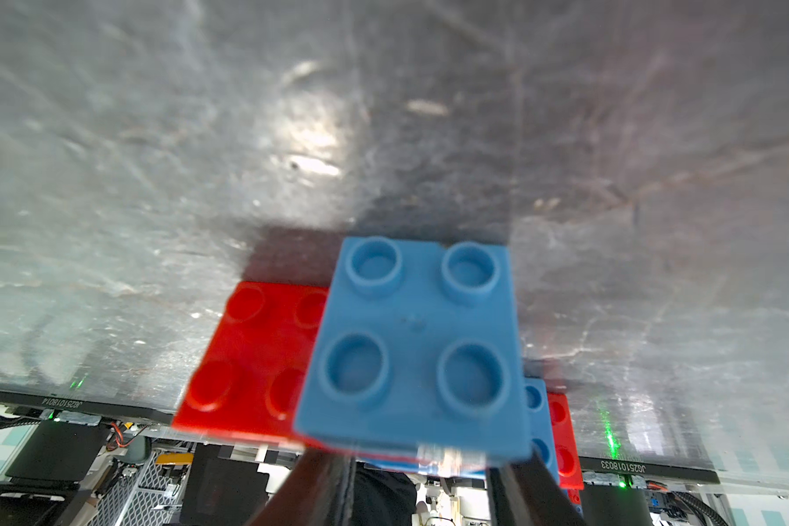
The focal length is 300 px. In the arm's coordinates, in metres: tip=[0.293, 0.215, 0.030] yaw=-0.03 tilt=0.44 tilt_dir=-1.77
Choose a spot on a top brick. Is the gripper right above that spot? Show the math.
Top brick: at (417, 377)
Where the gripper would land: (422, 352)
Gap right in the picture ≈ 0.000 m
Gap up in the picture ≈ 0.062 m, ignoring height (the point only appears below the landing spot because of the viewpoint)
Picture right, in the arm's axes = (cos(yaw), sin(yaw)) = (cos(-0.03), sin(-0.03)) = (1.000, -0.030)
Picture up, in the arm's axes = (-sin(yaw), cos(yaw)) = (0.030, 1.000)
Move = gap right × picture right + gap up × picture up = 0.000 × (1.000, -0.030) + 0.062 × (0.030, 1.000) = (0.002, 0.062) m
Target = tip + move = (0.293, 0.215) + (0.002, 0.062) = (0.295, 0.277) m
Length of the move = √(0.002² + 0.062²) = 0.062 m
Lined up (within 0.02 m)? 0.062 ≥ 0.02, so no
